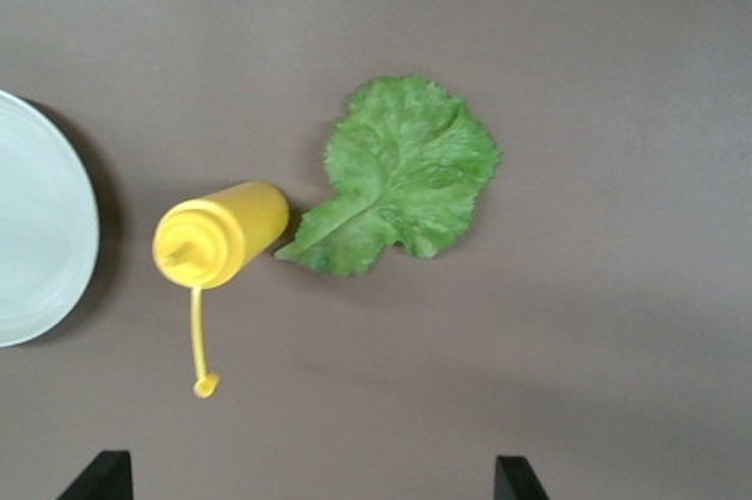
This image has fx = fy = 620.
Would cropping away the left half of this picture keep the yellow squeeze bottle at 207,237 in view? no
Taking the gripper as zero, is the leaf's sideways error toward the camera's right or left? right
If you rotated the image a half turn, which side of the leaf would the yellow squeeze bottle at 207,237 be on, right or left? right
